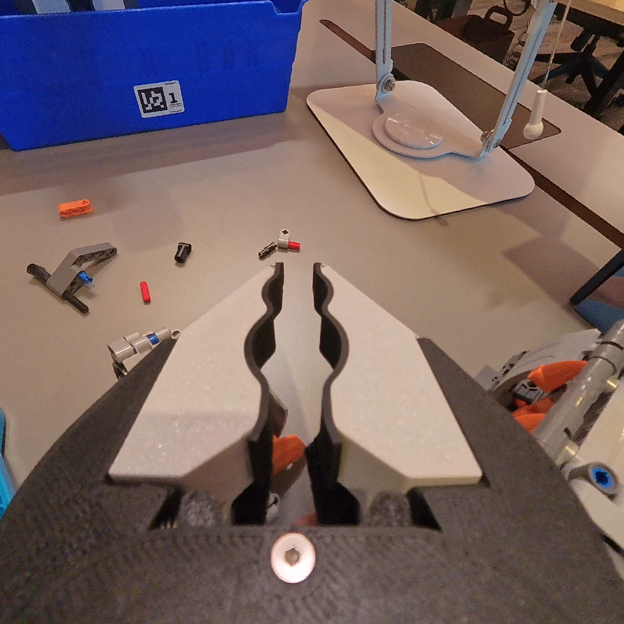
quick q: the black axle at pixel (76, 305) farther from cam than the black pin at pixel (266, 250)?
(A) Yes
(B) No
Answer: (B)
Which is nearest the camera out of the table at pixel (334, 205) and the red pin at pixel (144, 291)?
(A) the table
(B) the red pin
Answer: (B)
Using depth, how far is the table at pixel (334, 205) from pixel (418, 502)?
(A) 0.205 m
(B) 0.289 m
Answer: (B)
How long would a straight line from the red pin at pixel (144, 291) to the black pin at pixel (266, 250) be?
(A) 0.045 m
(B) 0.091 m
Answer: (B)
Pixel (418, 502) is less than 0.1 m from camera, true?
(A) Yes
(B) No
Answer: (A)
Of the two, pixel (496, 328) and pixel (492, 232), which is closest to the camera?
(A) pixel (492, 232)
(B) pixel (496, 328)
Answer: (B)
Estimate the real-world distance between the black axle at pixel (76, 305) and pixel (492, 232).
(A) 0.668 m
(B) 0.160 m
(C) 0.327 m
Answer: (C)
